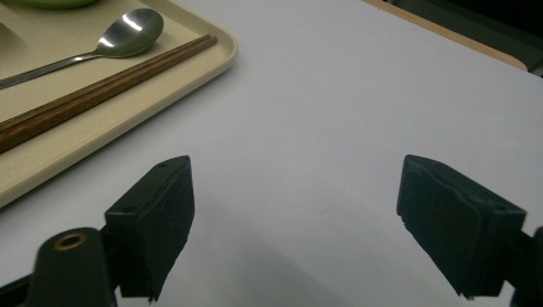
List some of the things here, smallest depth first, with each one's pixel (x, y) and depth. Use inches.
1. brown wooden chopstick: [14, 131], 5.4 in
2. beige tray: [30, 37], 7.5 in
3. metal spoon: [137, 30], 7.7 in

